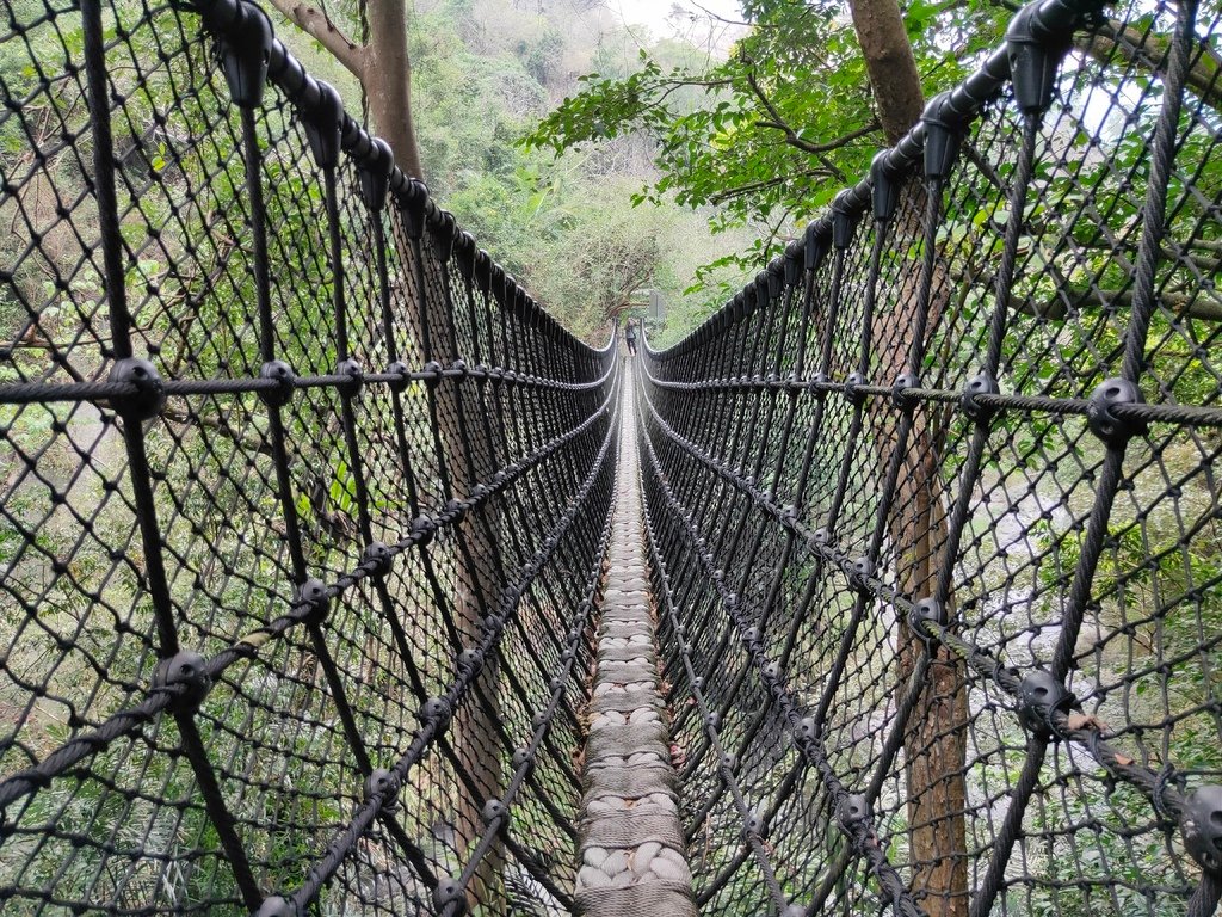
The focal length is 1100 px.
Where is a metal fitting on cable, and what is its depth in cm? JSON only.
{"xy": [943, 136], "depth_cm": 166.4}
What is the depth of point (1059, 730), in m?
1.303
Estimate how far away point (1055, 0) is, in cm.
136.3
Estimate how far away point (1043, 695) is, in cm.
132.3
